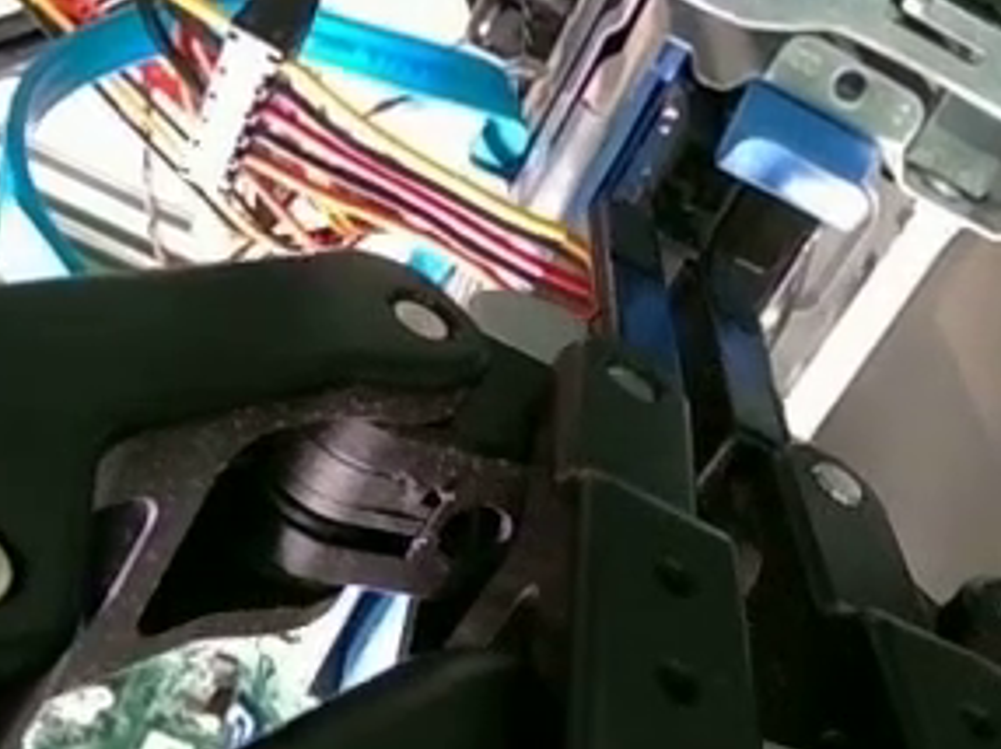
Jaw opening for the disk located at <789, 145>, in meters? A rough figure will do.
I'd estimate 0.01 m.
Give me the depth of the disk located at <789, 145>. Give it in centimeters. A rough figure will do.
Estimated at 15 cm.
